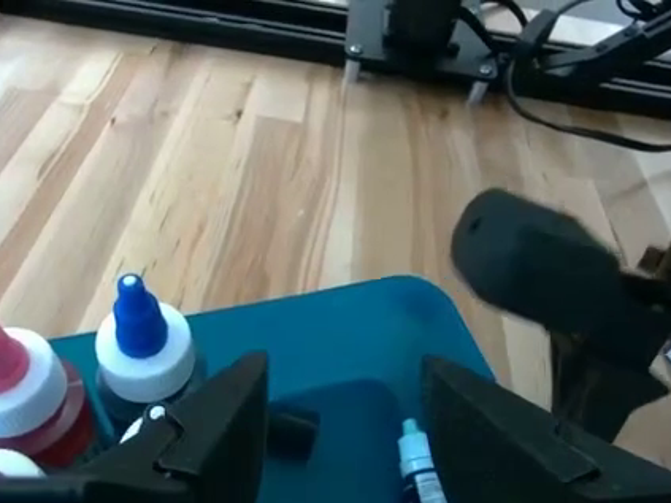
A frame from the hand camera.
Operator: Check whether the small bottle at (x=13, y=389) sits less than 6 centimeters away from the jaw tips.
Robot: no
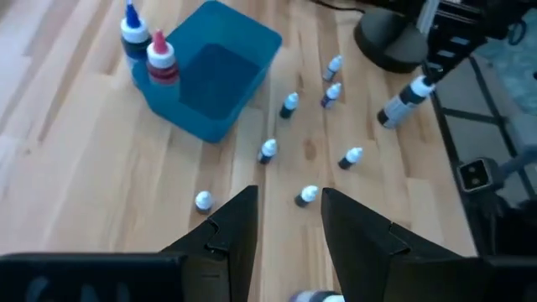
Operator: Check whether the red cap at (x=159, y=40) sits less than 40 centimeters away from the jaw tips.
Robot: yes
